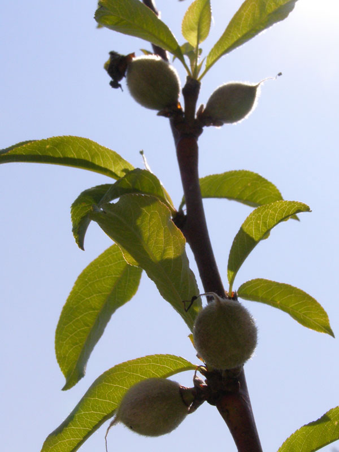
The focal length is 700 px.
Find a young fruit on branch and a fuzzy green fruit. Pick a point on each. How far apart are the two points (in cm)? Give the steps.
Young fruit on branch: at (152, 407), depth: about 17.7 cm
Fuzzy green fruit: at (224, 334), depth: about 17.3 cm
Gap across the image: about 2.6 cm
Depth gap = 17.7 - 17.3 = 0.4 cm
Distance = sqrt(gap across the image^2 + depth gap^2) = sqrt(2.6^2 + 0.4^2) = 2.6 cm
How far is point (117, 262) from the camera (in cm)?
24.6
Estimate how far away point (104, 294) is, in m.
0.246
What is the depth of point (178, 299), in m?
0.191
